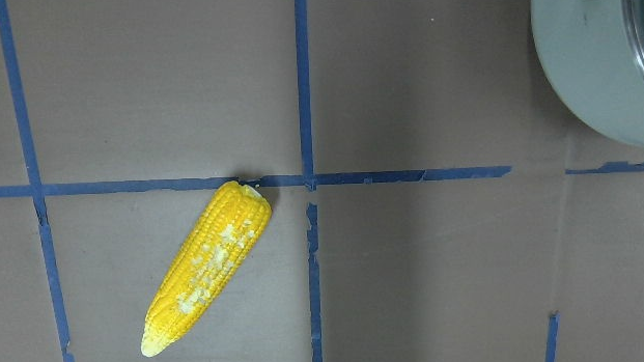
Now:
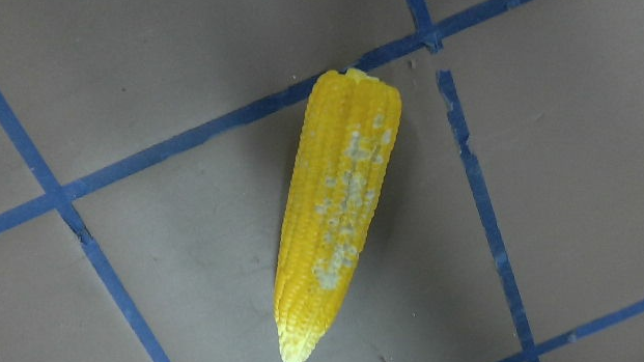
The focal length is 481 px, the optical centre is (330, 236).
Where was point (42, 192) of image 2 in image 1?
[27, 183]
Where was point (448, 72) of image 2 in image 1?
[315, 206]
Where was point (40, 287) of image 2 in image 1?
[0, 241]
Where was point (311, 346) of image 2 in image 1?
[162, 346]
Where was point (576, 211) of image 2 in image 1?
[375, 323]
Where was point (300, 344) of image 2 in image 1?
[154, 342]
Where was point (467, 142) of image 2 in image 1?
[314, 253]
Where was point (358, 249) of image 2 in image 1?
[211, 295]
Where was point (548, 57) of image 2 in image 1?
[380, 220]
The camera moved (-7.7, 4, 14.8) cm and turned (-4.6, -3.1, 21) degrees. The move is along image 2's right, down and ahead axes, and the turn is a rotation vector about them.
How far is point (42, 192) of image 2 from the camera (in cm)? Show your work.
Same point in image 1: (27, 183)
Lens distortion: small
Without the rotation = (27, 183) rotated by (4.6, 3.1, -21) degrees = (55, 252)
Disparity in y = 252 - 192 = 60 px
Pixels from centre = 252 - 236 = 16 px
Depth = (focal length * move down - pixels from centre * move ahead) / disparity = (481 * 4 - 16 * 14.8) / 60 = (1924 - 236.8) / 60 = 1687.2 / 60 = 28.1 cm
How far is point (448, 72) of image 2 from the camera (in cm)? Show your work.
Same point in image 1: (315, 206)
Lens distortion: small
Without the rotation = (315, 206) rotated by (4.6, 3.1, -21) degrees = (324, 171)
Disparity in x = 324 - 448 = -124 px
Pixels from centre = 324 - 330 = -6 px
Depth = (focal length * move right - pixels from centre * move ahead) / disparity = (481 * (-7.7) - (-6) * 14.8) / (-124) = (-3703.7 - (-88.8)) / (-124) = -3614.9 / (-124) = 29.2 cm
